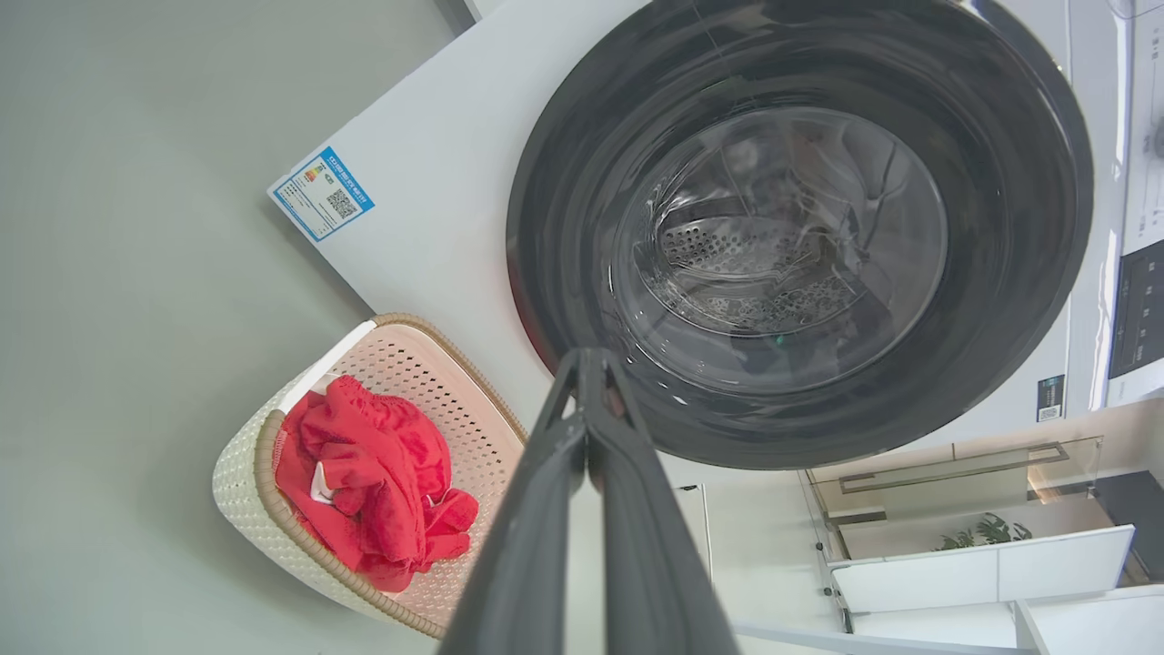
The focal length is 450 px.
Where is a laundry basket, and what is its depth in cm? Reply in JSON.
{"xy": [394, 353], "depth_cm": 47.6}
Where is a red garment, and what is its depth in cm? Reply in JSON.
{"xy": [397, 519], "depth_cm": 39.9}
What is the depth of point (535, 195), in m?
0.40
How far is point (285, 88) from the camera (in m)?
0.58
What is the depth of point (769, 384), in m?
0.51
